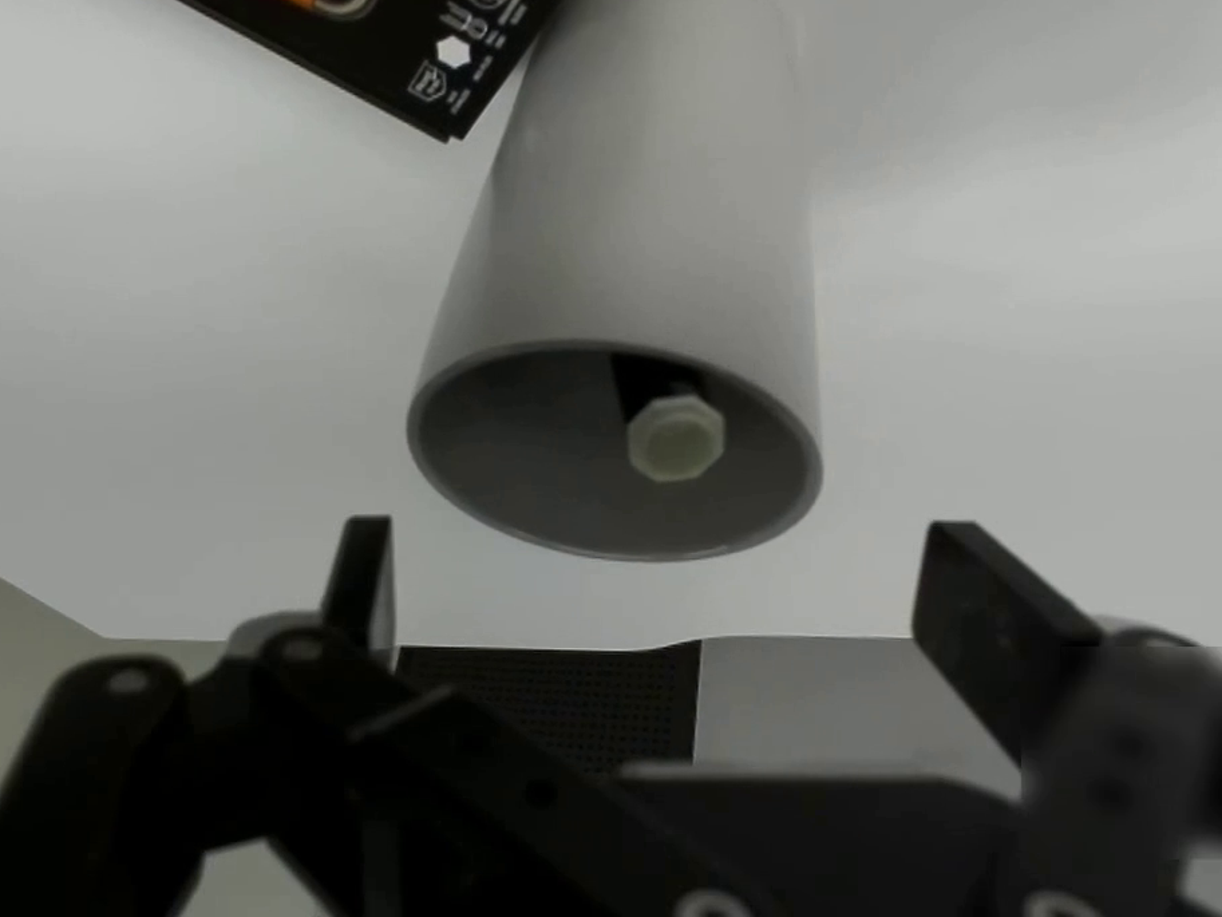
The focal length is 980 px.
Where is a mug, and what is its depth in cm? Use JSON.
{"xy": [653, 208], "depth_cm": 18.4}
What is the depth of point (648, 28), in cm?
22.0
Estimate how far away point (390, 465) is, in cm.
48.3
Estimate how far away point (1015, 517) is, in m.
0.42
